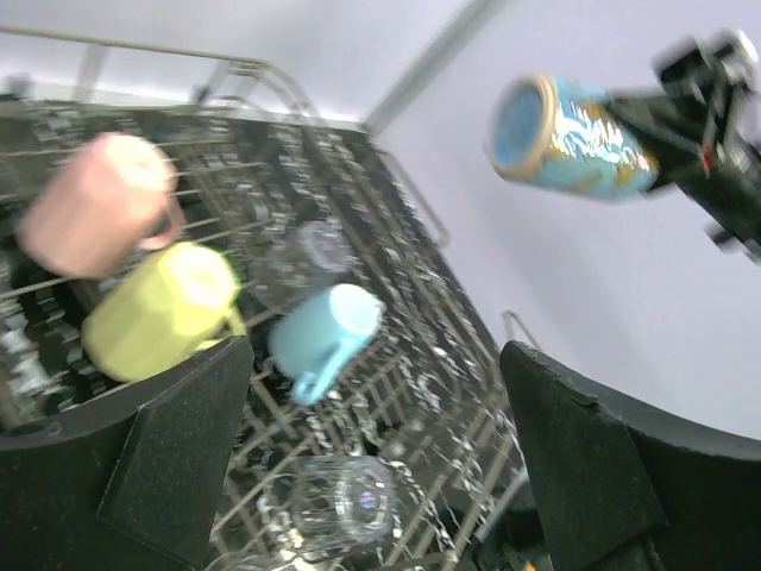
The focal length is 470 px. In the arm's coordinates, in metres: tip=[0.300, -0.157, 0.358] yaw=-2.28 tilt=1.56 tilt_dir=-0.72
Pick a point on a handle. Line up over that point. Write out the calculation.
Handle: at (310, 387)
Where the gripper would land: (94, 535)
Error right in the image: about 0.134 m
Error up in the image: about 0.144 m
Image right, in the arm's axes = (cos(yaw), sin(yaw)) = (cos(-2.28), sin(-2.28)) = (-0.651, -0.759)
Image up, in the arm's axes = (-sin(yaw), cos(yaw)) = (0.759, -0.651)
Move = error right * image right + error up * image up = 0.134 * (-0.651, -0.759) + 0.144 * (0.759, -0.651) = (0.022, -0.195) m
New position = tip + move = (0.300, -0.157) + (0.022, -0.195) = (0.322, -0.352) m
Length of the move = sqrt(0.022^2 + (-0.195)^2) = 0.196 m
Lined up already (within 0.02 m)? 0.196 >= 0.02, so no
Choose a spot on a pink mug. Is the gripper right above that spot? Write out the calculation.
Pink mug: at (99, 211)
Where the gripper would land: (94, 535)
Error right in the image: about -0.101 m
Error up in the image: about 0.196 m
Image right, in the arm's axes = (cos(yaw), sin(yaw)) = (cos(-2.28), sin(-2.28)) = (-0.651, -0.759)
Image up, in the arm's axes = (-sin(yaw), cos(yaw)) = (0.759, -0.651)
Move = error right * image right + error up * image up = -0.101 * (-0.651, -0.759) + 0.196 * (0.759, -0.651) = (0.215, -0.051) m
New position = tip + move = (0.300, -0.157) + (0.215, -0.051) = (0.515, -0.208) m
Length of the move = sqrt(0.215^2 + (-0.051)^2) = 0.221 m
Lined up (within 0.02 m)? 0.221 >= 0.02, so no
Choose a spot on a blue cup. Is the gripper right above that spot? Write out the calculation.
Blue cup: at (334, 324)
Where the gripper would land: (94, 535)
Error right in the image: about 0.117 m
Error up in the image: about 0.181 m
Image right, in the arm's axes = (cos(yaw), sin(yaw)) = (cos(-2.28), sin(-2.28)) = (-0.651, -0.759)
Image up, in the arm's axes = (-sin(yaw), cos(yaw)) = (0.759, -0.651)
Move = error right * image right + error up * image up = 0.117 * (-0.651, -0.759) + 0.181 * (0.759, -0.651) = (0.061, -0.207) m
New position = tip + move = (0.300, -0.157) + (0.061, -0.207) = (0.361, -0.364) m
Length of the move = sqrt(0.061^2 + (-0.207)^2) = 0.216 m
Lined up (within 0.02 m)? 0.216 >= 0.02, so no
